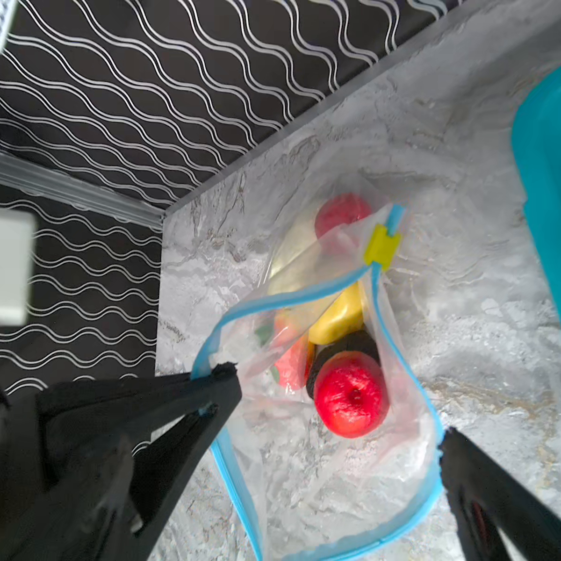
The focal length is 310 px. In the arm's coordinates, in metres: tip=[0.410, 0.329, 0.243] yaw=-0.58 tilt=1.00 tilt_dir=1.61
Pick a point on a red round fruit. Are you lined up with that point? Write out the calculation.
Red round fruit: pixel (346, 209)
Spot straight below the gripper: (472, 398)
Gap right in the image: about -0.073 m
Gap up in the image: about 0.165 m
Image right, in the arm's axes = (cos(yaw), sin(yaw)) = (cos(-0.58), sin(-0.58)) = (0.836, -0.548)
Image up, in the arm's axes = (-sin(yaw), cos(yaw)) = (0.548, 0.836)
Move = gap right * image right + gap up * image up = -0.073 * (0.836, -0.548) + 0.165 * (0.548, 0.836) = (0.029, 0.178) m
New position = tip + move = (0.410, 0.329) + (0.029, 0.178) = (0.439, 0.507) m
Distance to move = sqrt(0.029^2 + 0.178^2) = 0.180 m
Lined up (within 0.02 m)? 0.180 >= 0.02, so no
